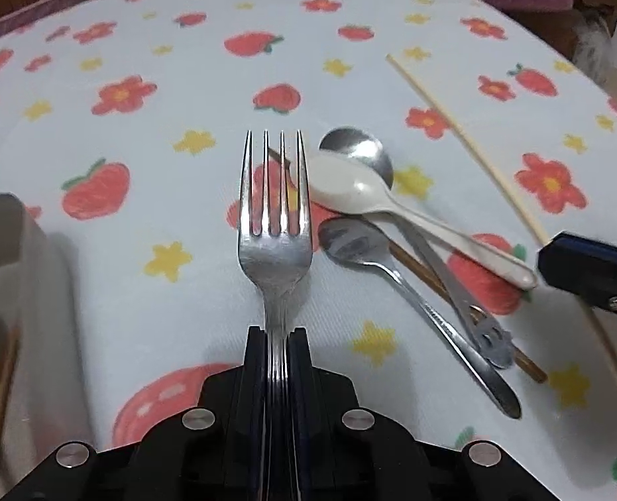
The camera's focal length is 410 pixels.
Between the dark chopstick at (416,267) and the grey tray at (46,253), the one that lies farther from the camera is the dark chopstick.
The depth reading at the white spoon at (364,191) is 0.211 m.
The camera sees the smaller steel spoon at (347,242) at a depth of 0.210 m.
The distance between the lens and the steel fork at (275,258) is 0.146 m.
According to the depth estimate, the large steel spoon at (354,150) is 0.227 m from the camera.
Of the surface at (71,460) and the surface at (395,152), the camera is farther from the surface at (395,152).
